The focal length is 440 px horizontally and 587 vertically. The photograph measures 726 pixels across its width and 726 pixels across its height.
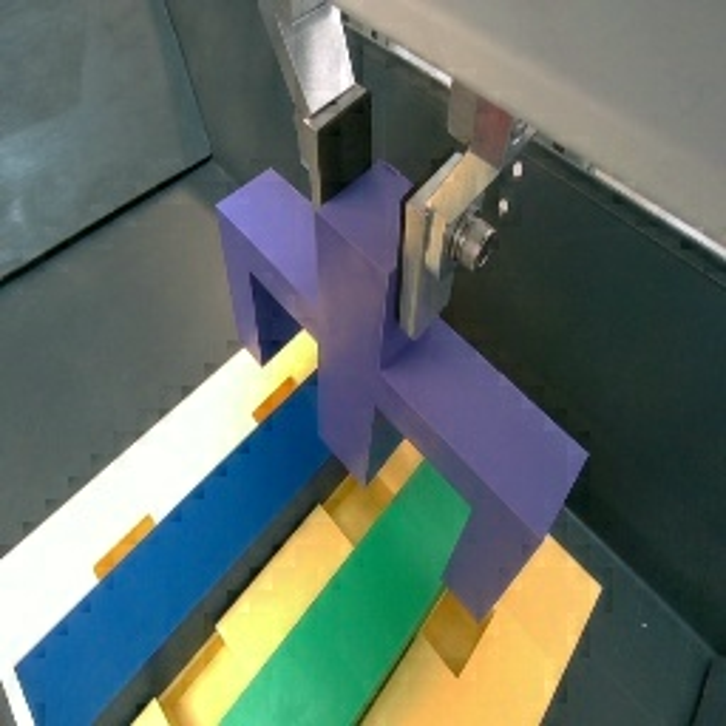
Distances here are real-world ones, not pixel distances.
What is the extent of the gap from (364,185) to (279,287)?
0.166 feet

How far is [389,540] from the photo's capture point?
0.210 metres

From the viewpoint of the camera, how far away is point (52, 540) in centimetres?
23.1

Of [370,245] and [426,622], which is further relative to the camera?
[426,622]

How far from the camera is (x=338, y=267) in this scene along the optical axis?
0.445 ft

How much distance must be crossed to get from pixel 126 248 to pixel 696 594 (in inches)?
19.13

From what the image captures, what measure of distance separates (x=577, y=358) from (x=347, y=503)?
15.9cm

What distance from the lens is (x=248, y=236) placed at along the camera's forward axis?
0.574 feet

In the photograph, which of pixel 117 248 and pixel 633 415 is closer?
pixel 633 415

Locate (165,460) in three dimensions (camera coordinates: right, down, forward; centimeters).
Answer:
(-11.0, 4.3, 25.6)

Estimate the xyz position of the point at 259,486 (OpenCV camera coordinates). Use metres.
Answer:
(-0.048, 0.047, 0.222)

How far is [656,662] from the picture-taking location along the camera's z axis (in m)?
0.263

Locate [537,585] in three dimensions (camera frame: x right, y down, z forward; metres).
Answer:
(0.095, 0.087, 0.229)

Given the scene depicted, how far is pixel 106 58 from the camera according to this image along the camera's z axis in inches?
17.09

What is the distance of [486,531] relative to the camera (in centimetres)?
14.0

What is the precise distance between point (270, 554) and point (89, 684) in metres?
0.086

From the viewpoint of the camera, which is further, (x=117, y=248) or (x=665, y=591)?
(x=117, y=248)

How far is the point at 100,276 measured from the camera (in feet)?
1.306

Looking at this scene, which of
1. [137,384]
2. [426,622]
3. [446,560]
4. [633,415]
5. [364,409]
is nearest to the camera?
[364,409]

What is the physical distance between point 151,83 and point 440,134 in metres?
0.330

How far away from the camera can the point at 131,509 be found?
24.1 centimetres

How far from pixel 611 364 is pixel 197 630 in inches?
9.98

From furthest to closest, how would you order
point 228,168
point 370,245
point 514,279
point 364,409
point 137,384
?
point 228,168 → point 137,384 → point 514,279 → point 364,409 → point 370,245
